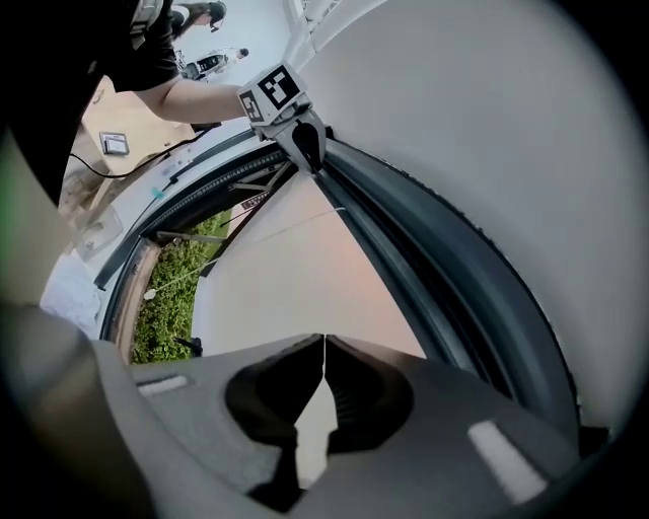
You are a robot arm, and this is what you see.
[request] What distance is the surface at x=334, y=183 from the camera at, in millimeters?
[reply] 251 mm
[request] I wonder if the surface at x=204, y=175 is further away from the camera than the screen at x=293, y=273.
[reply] yes
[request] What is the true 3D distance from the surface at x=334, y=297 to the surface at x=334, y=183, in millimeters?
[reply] 204 mm
